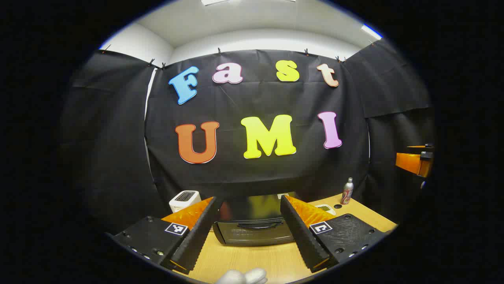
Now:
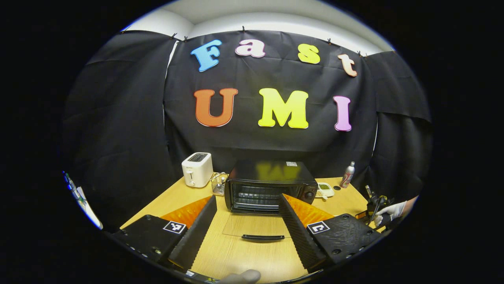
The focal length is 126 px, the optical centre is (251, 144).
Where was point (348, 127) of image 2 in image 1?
[338, 143]
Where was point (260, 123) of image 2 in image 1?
[245, 155]
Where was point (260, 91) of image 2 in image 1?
[242, 121]
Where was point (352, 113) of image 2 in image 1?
[340, 126]
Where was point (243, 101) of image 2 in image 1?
[226, 134]
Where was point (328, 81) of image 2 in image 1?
[311, 98]
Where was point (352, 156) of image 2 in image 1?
[348, 169]
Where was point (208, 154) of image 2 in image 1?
[195, 192]
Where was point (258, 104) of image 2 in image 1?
[241, 135]
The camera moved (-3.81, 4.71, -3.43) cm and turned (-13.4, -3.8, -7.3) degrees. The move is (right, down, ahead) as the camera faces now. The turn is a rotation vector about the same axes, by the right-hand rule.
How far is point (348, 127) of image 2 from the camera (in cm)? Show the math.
In image 1: (338, 143)
Lens distortion: too large to triangulate
Depth by eye ≈ 71.8 cm
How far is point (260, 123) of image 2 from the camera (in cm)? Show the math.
In image 1: (245, 155)
Lens distortion: small
With the camera's turn undone = (245, 155) rotated by (13.4, 3.8, 7.3) degrees = (254, 125)
Disparity in x = 254 - 260 = -6 px, too small to triangulate
Depth by eye ≈ 78.5 cm
